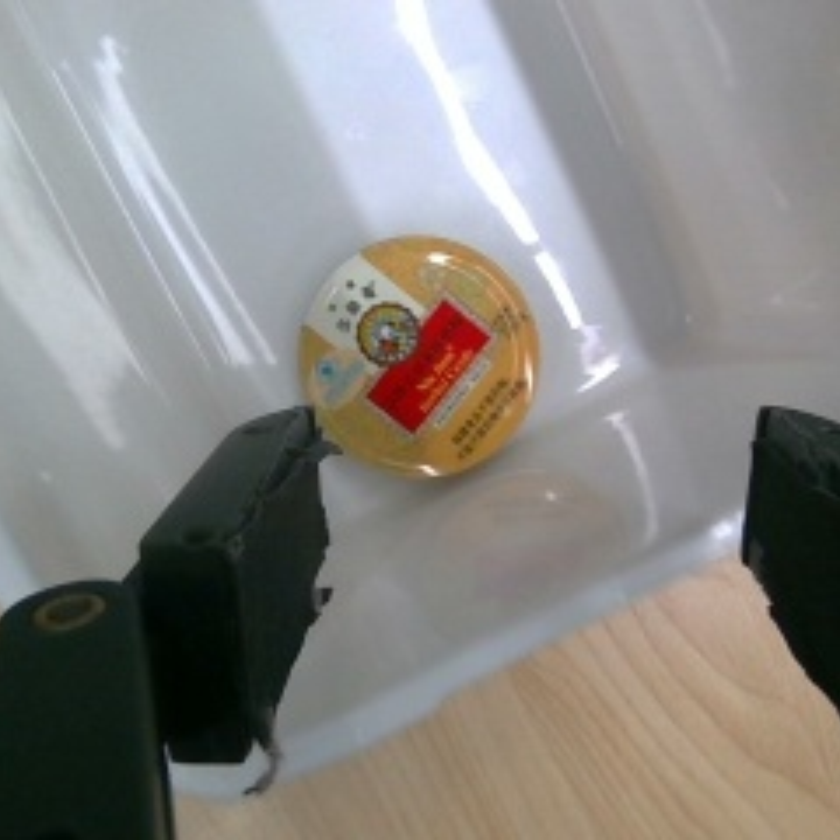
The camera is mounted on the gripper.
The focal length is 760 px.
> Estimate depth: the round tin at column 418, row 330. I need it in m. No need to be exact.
0.23 meters.
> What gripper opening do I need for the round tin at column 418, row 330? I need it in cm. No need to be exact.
7 centimeters.
